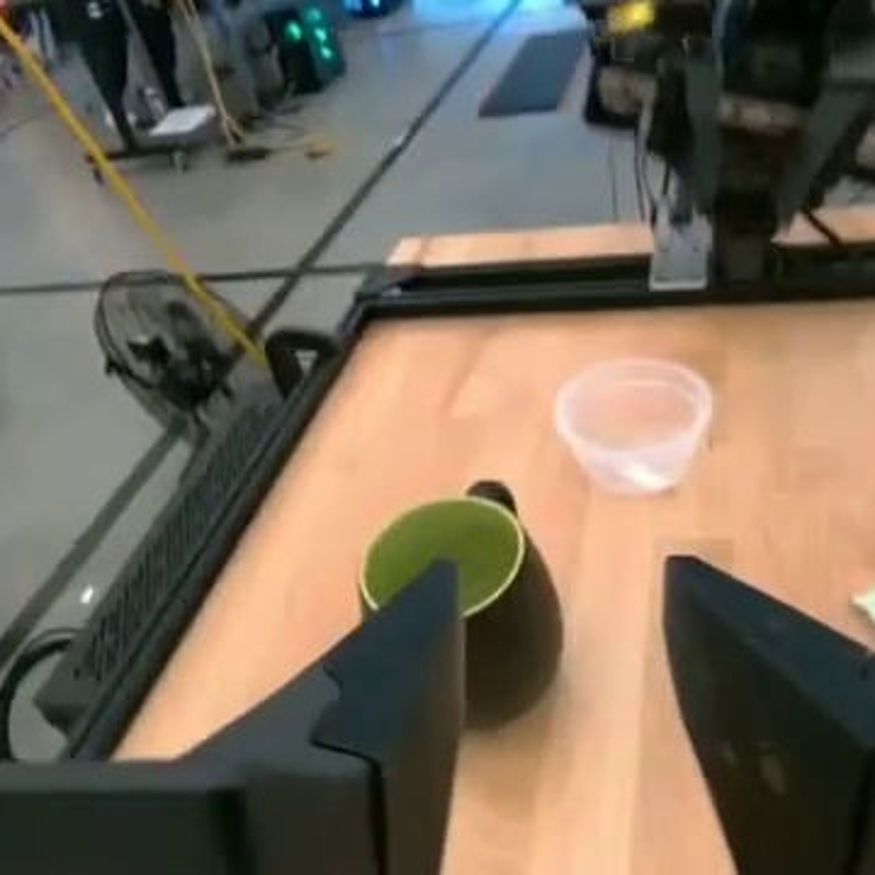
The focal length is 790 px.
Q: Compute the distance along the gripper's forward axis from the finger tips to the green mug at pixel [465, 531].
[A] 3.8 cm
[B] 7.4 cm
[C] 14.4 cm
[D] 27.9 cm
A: [D] 27.9 cm
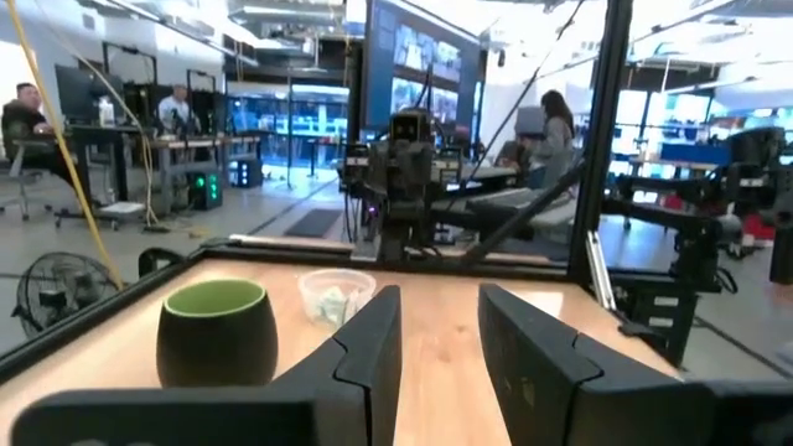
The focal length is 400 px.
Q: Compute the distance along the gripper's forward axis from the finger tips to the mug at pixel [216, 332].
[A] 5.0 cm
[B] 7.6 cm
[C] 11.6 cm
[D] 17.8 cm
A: [D] 17.8 cm
